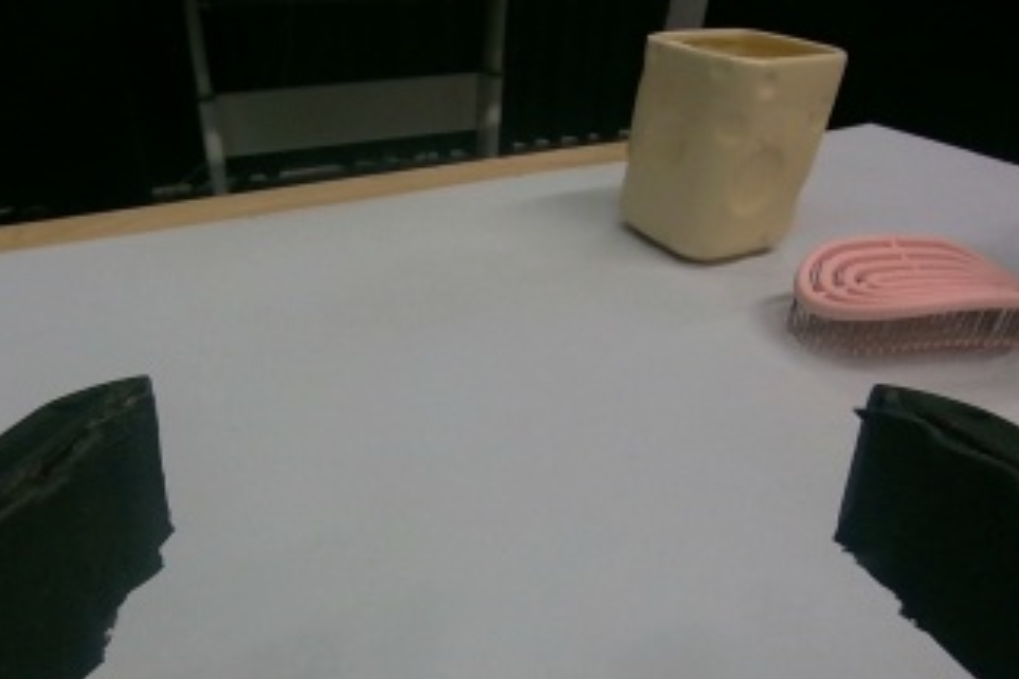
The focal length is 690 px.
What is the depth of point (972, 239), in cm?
44.0
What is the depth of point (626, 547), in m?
0.226
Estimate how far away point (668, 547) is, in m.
0.226
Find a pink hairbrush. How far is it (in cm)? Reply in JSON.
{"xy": [893, 293], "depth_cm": 31.4}
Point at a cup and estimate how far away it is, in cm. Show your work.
Location: (738, 87)
Edges: (633, 126), (811, 162)
Apparent span = √((811 - 633)² + (162 - 126)²) = 182 px
Real span ≈ 9.8 cm
Depth = focal length × real span / apparent span = 690 × 9.8 / 182 = 37.2 cm
